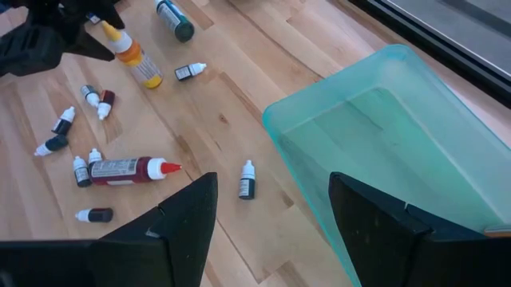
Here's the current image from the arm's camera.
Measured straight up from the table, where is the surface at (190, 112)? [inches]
0.0 inches
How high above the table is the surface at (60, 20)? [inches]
6.7 inches
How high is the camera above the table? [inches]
12.6 inches
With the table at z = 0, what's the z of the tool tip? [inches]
8.4 inches
